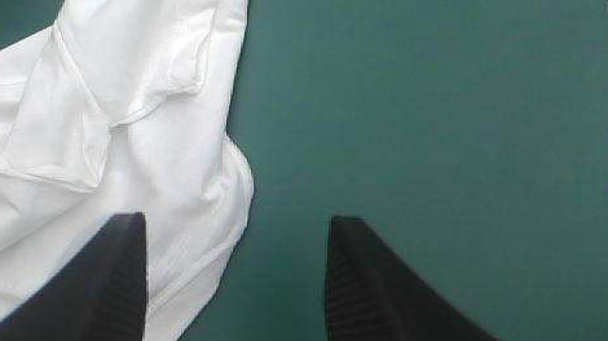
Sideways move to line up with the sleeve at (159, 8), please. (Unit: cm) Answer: left: 4.4 cm
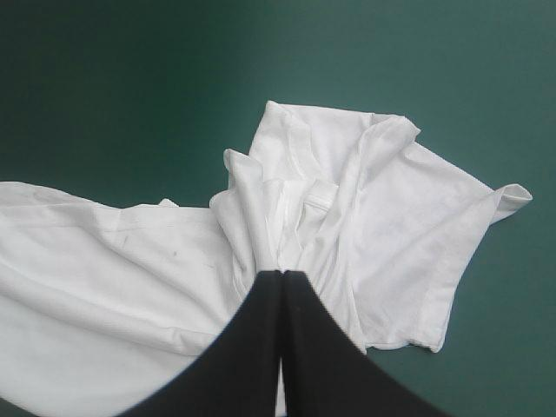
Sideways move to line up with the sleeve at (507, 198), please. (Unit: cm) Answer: right: 20.7 cm
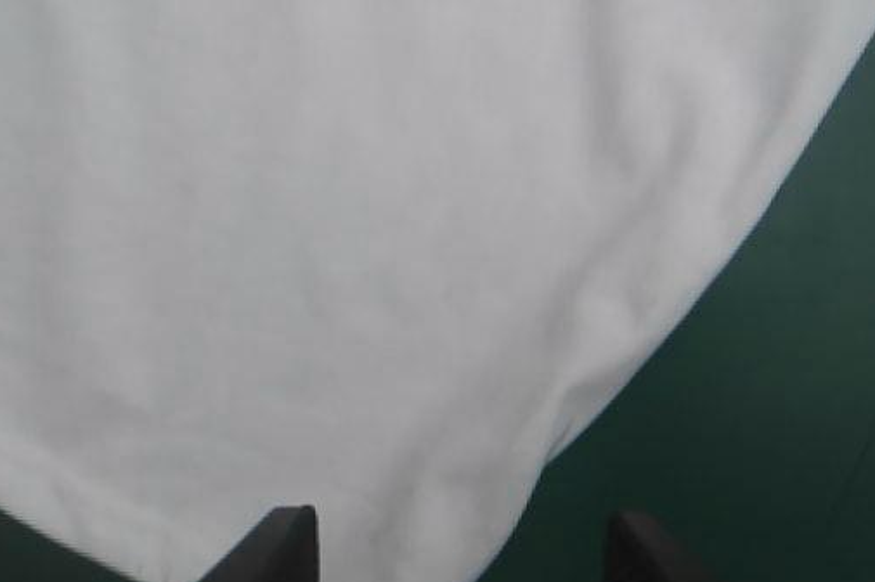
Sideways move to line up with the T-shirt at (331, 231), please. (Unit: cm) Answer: left: 3.3 cm
